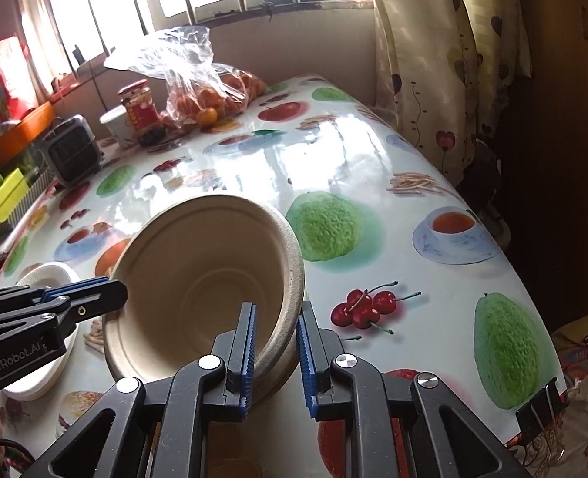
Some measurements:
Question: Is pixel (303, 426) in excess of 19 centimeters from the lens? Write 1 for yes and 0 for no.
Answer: 0

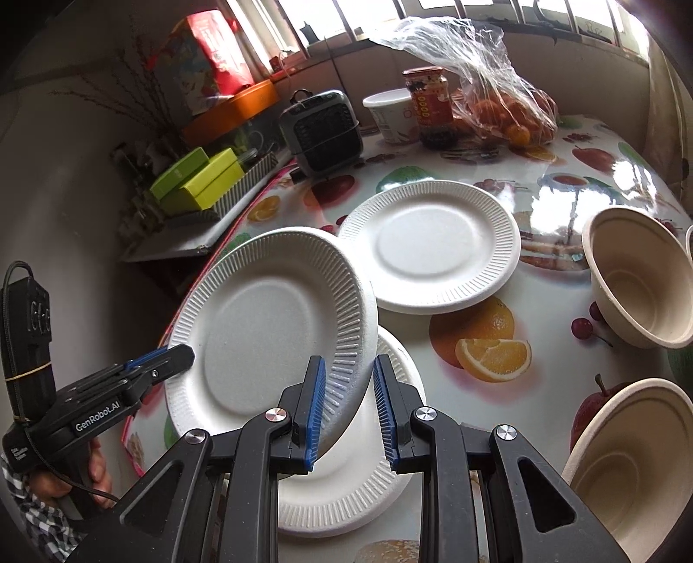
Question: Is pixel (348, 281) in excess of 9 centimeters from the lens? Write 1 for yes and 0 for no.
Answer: 1

